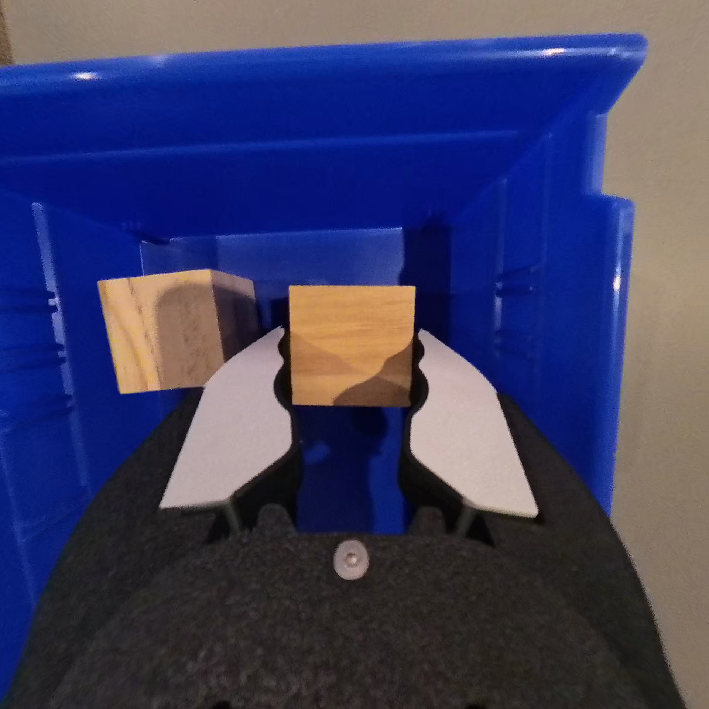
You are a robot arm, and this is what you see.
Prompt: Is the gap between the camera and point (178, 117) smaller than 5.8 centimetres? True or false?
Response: False

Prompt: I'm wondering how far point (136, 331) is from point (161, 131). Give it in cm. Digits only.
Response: 8.0

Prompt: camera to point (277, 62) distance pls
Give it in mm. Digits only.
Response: 70

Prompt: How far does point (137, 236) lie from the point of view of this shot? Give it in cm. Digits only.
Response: 16.9

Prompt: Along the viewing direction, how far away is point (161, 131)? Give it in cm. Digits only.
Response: 8.9

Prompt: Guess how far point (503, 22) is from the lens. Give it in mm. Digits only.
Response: 156

